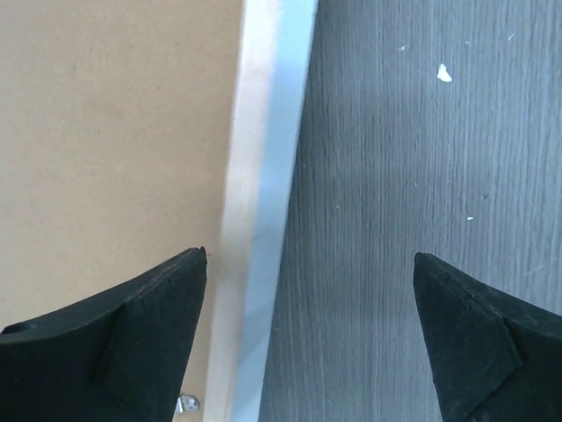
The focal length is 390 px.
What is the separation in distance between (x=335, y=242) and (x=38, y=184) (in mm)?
181

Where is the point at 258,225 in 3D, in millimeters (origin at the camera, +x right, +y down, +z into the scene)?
(-8, 6, 149)

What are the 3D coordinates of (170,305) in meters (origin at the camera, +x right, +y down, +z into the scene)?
(-0.032, 0.028, 0.117)

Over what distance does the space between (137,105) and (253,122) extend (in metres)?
0.09

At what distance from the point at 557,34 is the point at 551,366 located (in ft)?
0.65

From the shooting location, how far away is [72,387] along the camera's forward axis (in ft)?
0.24

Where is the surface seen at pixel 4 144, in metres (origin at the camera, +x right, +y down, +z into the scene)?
(-0.165, -0.040, 0.247)

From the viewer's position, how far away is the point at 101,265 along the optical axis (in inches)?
9.07

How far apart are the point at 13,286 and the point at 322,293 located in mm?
202

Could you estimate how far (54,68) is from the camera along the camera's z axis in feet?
0.72

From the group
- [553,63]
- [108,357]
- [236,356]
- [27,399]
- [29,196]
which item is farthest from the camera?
[29,196]

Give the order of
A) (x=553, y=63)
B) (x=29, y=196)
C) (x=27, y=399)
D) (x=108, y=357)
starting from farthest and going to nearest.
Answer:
(x=29, y=196)
(x=553, y=63)
(x=108, y=357)
(x=27, y=399)

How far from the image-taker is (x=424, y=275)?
13.0cm

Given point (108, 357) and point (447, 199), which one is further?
point (447, 199)

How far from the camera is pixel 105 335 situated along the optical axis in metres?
0.08

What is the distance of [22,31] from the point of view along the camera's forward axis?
0.741 feet

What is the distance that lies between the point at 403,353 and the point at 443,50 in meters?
0.18

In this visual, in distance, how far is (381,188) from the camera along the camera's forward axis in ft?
0.75

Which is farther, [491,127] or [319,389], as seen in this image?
[319,389]

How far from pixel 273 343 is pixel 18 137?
20.3 cm

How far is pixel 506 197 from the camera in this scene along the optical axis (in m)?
0.21

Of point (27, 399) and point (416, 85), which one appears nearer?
point (27, 399)

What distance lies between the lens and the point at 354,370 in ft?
0.84
